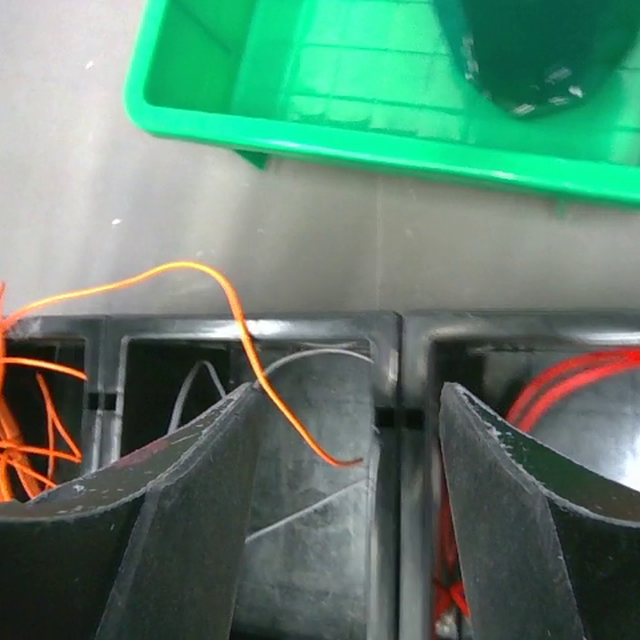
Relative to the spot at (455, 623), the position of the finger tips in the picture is higher.
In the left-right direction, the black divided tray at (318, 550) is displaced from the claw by 2 centimeters left.
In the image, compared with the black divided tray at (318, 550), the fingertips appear higher.
